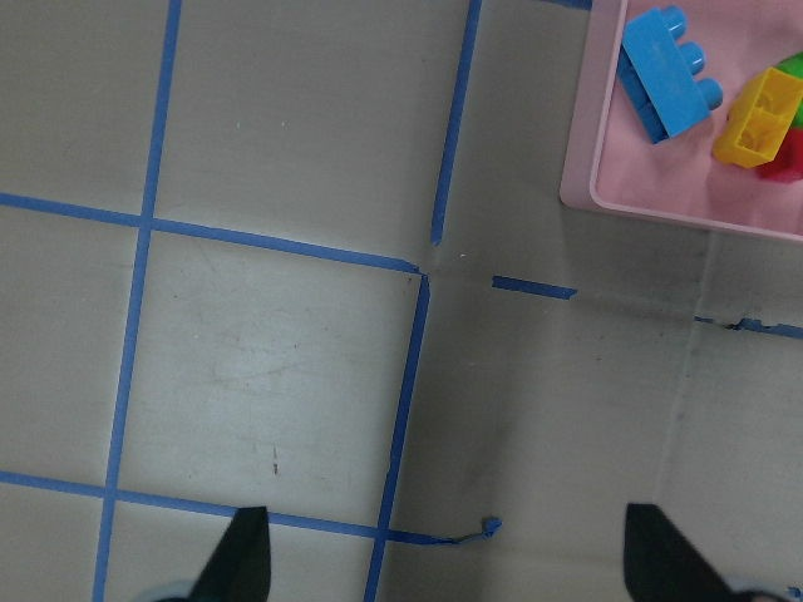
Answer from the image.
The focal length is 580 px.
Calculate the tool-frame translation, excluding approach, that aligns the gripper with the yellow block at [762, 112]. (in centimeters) It's 25.8cm to the right and 17.0cm up.
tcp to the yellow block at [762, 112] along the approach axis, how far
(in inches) Roughly 12.0in ahead of the tips.
